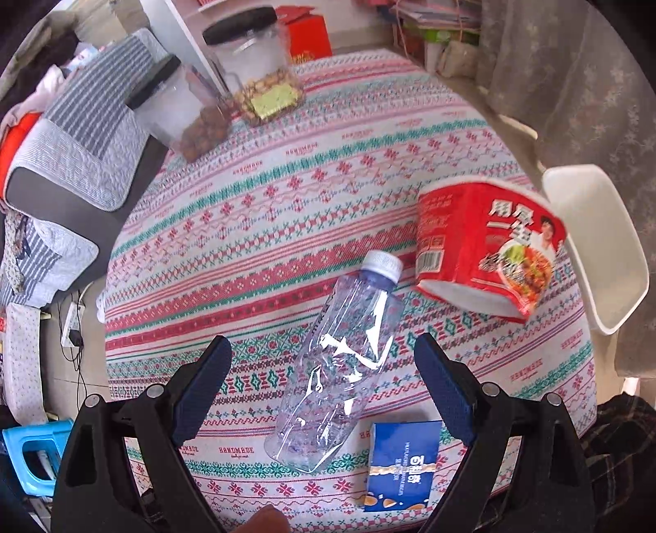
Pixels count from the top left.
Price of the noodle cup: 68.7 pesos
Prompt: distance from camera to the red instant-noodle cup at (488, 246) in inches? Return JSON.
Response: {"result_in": 5}

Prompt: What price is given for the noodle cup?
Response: The noodle cup is priced at 68.7 pesos.

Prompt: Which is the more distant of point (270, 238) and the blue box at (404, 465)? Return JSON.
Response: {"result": "point (270, 238)"}

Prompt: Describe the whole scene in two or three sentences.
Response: A table with a striped, festive-patterned cloth holds a clear bottle, a red noodle cup, a small blue box and two dark-lidded jars. A dark two-fingered gripper reaches in from the bottom of the view. Around the table are a sofa with quilted covers, a grey curtain and a blue plastic stool.

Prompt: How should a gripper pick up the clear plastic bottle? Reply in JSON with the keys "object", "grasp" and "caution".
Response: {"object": "clear plastic bottle", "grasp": "close the fingers across the sides of the body", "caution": "use light force so the thin plastic does not crumple"}

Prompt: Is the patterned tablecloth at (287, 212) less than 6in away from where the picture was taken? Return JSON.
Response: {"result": false}

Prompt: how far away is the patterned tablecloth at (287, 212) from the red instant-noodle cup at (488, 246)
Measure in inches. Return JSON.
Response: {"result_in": 8}

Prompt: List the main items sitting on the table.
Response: Plastic bottle, noodle cup, small box, two lidded jars

